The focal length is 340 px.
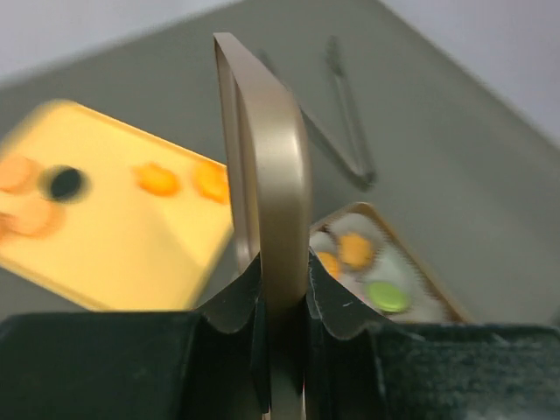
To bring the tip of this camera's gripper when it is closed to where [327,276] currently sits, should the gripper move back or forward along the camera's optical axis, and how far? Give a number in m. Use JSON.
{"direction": "back", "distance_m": 0.043}

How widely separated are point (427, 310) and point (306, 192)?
356mm

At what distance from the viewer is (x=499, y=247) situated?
1.468 feet

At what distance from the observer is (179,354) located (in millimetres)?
36

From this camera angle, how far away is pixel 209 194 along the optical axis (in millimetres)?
428

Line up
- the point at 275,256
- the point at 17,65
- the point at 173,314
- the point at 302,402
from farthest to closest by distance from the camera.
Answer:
the point at 17,65
the point at 302,402
the point at 275,256
the point at 173,314

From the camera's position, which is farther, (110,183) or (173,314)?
(110,183)

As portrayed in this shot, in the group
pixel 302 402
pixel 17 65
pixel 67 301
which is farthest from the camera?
pixel 17 65

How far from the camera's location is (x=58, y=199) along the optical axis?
0.412m

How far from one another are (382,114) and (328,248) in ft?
0.847

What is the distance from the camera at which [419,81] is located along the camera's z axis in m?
0.575

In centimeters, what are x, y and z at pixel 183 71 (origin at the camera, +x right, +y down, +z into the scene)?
(-16.0, -22.0, 53.6)

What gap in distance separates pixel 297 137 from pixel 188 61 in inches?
21.54

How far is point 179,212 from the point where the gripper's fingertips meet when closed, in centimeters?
30.6

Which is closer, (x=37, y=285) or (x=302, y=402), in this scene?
(x=302, y=402)

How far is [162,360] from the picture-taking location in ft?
0.107

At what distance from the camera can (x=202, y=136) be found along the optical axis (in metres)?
0.482

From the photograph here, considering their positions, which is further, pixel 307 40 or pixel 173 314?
pixel 307 40

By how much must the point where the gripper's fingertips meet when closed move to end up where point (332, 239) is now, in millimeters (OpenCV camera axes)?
(55, 15, 256)

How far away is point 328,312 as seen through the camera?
3.07 inches

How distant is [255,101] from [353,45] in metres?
0.603

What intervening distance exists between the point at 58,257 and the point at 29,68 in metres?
0.315

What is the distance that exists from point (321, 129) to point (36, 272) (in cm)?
40.2

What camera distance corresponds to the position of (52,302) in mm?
366

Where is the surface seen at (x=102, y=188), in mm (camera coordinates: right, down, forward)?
(-230, -28, 430)

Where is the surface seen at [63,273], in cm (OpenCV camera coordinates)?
(-24.8, 7.0, 37.9)

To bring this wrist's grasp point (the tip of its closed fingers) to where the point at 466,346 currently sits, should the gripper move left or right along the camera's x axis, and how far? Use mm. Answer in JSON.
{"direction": "right", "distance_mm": 16}
